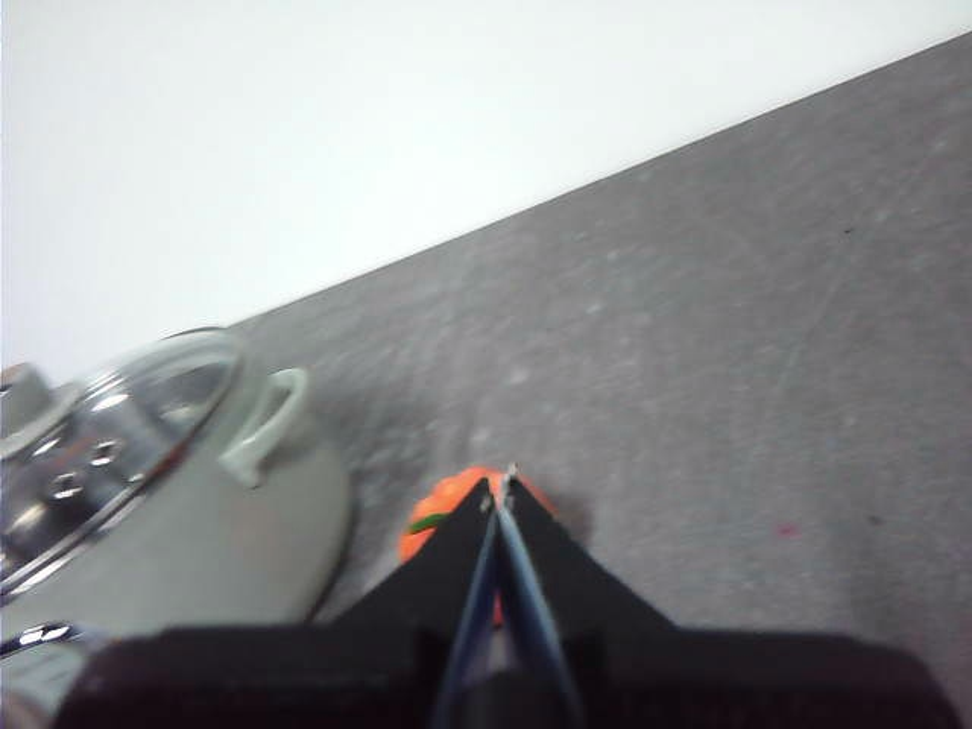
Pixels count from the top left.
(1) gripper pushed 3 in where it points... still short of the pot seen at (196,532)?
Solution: yes
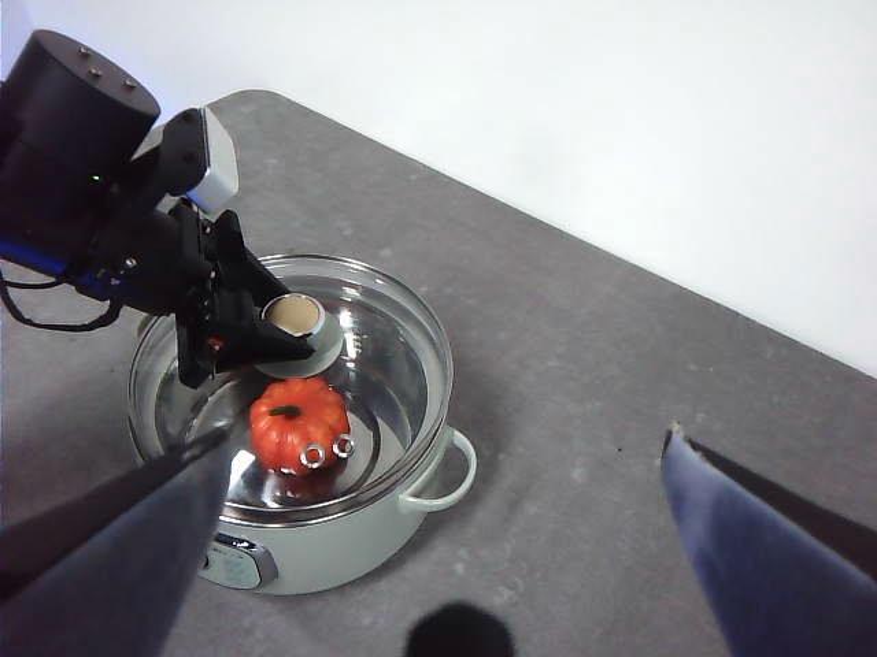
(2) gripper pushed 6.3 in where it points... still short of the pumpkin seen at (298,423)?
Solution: yes
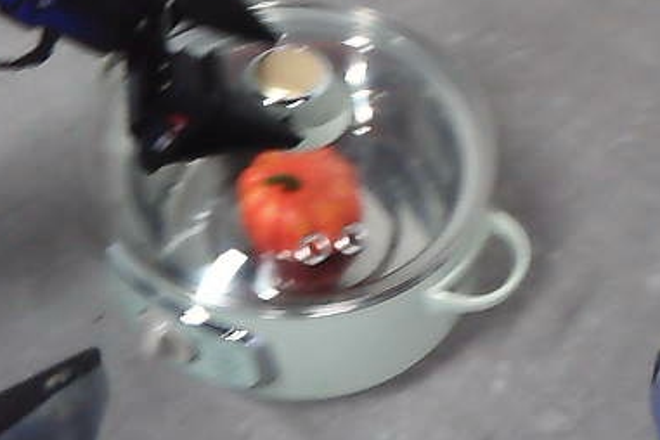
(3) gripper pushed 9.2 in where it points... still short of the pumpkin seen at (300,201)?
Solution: yes
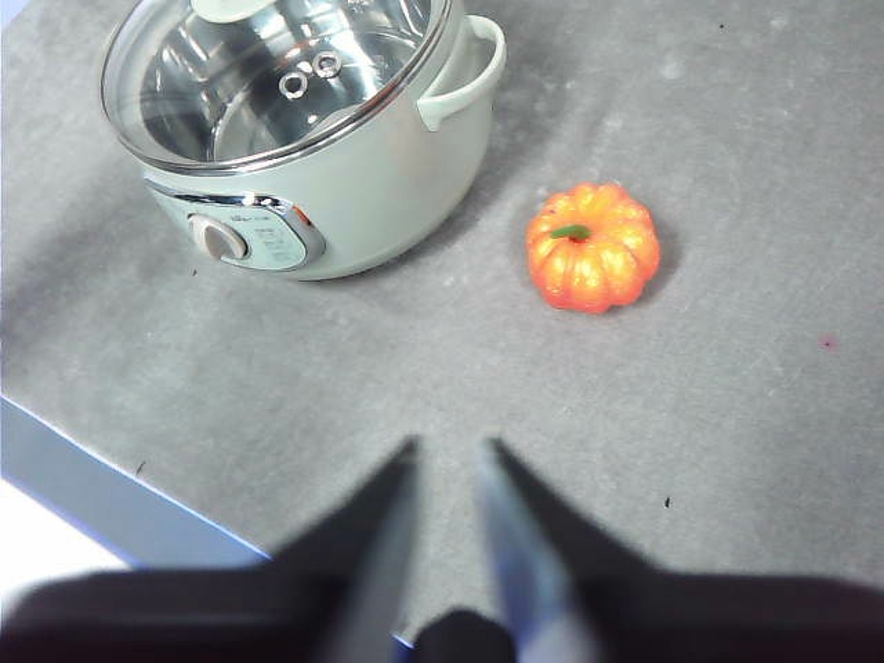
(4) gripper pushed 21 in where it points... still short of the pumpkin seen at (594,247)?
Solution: no
